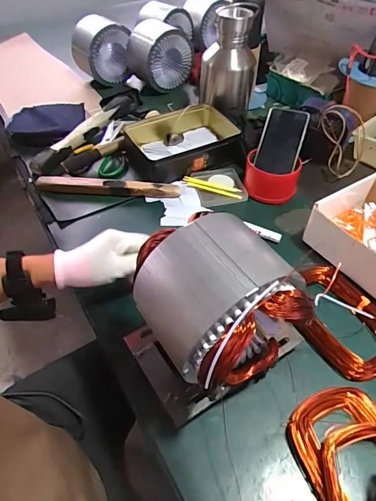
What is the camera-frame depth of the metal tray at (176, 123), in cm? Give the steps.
Opposite edges: (126, 155), (240, 132)
True size across the view ≈ 25.4 cm
Size in the image = √((240 - 126)² + (155 - 132)²) = 116 px
Focal length ≈ 360 px
Distance from the camera = focal length × true size / size in the image = 360 × 25.4 / 116 = 78.8 cm
